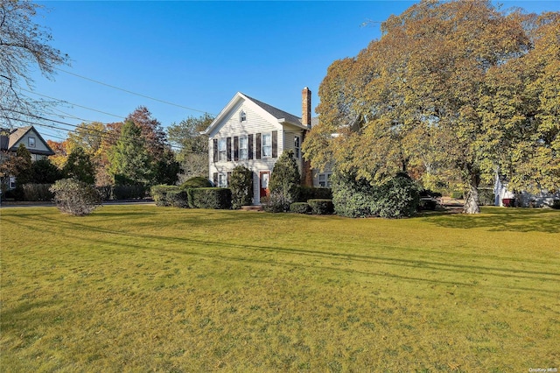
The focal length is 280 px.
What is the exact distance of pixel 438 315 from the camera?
3588 millimetres

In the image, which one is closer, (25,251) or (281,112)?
(25,251)

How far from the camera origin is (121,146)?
117ft

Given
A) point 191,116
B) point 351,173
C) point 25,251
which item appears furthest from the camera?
point 191,116

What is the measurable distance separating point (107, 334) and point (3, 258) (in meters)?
5.21

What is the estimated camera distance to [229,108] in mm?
22312

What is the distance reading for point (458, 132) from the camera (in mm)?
9992

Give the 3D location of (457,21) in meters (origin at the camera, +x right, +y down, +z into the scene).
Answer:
(7.26, -6.76, 11.30)

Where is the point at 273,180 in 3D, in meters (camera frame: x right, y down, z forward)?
(-0.42, -0.36, 17.45)

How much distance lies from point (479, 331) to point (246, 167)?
1931cm

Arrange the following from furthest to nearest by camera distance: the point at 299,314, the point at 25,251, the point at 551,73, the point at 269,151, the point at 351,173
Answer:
the point at 269,151, the point at 351,173, the point at 551,73, the point at 25,251, the point at 299,314

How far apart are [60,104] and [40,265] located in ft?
37.6

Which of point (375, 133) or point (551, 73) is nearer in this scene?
point (551, 73)

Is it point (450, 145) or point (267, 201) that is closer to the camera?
point (450, 145)

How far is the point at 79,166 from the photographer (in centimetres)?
2933

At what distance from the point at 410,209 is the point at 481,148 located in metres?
5.51

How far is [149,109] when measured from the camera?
1802 inches

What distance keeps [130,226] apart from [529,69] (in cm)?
1535

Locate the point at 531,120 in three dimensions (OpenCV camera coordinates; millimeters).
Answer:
(9052, -2377, 9930)

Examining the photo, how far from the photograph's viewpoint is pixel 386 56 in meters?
12.0

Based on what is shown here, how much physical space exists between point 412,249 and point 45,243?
10.1m

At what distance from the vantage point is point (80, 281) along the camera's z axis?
4.75 meters

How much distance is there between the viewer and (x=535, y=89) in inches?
354
